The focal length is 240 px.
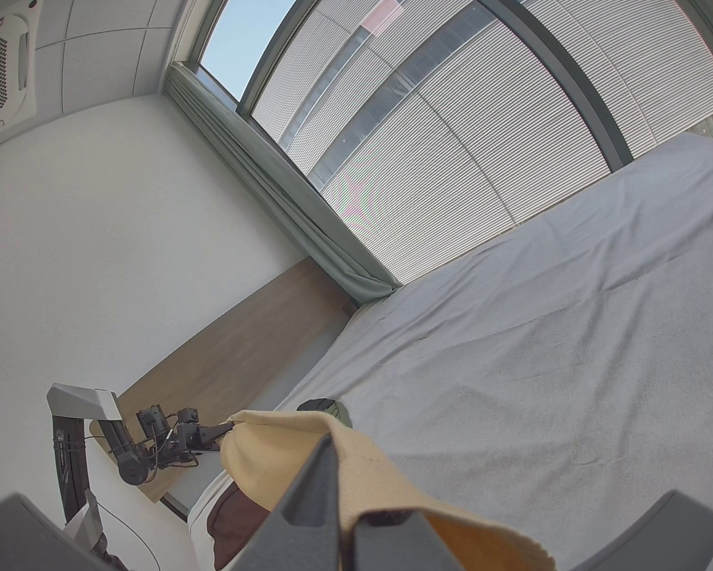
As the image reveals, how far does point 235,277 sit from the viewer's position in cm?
119.7

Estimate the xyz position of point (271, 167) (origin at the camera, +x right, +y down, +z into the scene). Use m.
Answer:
(-0.501, -0.715, 1.310)

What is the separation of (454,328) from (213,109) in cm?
191.1

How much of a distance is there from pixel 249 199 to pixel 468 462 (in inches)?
68.13

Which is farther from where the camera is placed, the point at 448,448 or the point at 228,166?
the point at 228,166

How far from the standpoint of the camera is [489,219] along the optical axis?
1.06 metres

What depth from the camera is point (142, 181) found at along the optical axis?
1.02m

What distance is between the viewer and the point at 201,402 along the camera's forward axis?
0.79 metres

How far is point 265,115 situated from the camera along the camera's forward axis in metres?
1.35

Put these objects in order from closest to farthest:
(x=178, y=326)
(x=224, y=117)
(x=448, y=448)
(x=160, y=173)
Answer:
(x=448, y=448), (x=178, y=326), (x=160, y=173), (x=224, y=117)

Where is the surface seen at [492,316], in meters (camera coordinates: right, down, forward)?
(0.332, 0.069, 0.532)

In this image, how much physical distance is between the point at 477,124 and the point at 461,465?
123.4 cm

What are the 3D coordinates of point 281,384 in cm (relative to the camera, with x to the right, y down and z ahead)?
(-36.0, 47.2, 105.5)

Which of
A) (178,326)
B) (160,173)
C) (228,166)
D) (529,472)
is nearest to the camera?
(529,472)

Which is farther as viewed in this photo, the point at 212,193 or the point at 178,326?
the point at 212,193

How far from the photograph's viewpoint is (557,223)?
0.66m

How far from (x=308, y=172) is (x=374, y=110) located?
21.29 inches

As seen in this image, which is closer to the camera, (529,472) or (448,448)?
(529,472)

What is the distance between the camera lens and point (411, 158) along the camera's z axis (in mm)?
1112

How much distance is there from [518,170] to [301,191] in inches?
44.06

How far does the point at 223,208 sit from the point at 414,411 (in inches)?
58.86

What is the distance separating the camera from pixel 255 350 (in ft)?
3.44

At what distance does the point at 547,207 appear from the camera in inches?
35.68
